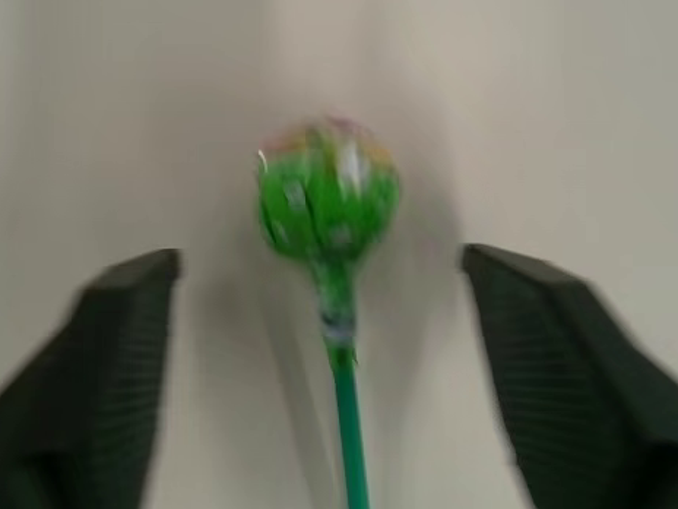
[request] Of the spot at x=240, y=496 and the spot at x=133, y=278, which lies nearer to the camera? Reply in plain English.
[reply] The spot at x=133, y=278 sits closer.
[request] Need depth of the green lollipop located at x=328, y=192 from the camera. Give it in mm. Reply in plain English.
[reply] Looks like 94 mm.
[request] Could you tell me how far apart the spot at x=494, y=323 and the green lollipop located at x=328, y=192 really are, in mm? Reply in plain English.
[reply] approx 33 mm
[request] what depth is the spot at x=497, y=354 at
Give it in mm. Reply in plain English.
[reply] Estimated at 91 mm.
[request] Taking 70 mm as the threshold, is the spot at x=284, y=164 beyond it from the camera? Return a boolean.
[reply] True
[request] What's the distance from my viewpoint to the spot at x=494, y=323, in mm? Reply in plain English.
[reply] The depth is 91 mm.
